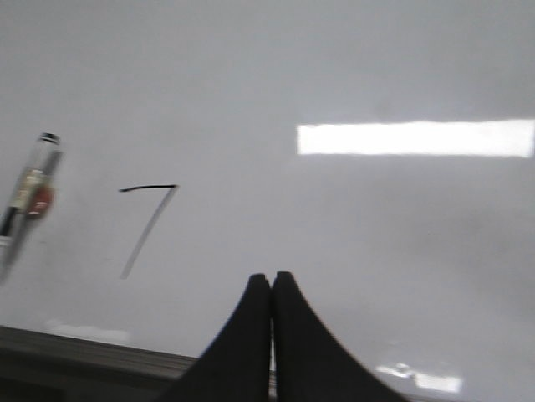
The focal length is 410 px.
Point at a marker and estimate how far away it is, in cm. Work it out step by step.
Location: (38, 172)
Endpoints: (3, 246), (55, 134)
Size in pixels = sqrt((55 - 3)^2 + (246 - 134)^2) = 123 px
Actual size: about 11.7 cm
Depth = focal length * actual size / size in pixels = 410 * 11.7 / 123 = 39.0 cm
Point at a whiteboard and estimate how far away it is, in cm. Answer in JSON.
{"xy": [407, 250], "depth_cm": 32.2}
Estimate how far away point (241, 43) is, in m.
0.436
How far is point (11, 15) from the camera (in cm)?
53.8
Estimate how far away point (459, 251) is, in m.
0.314
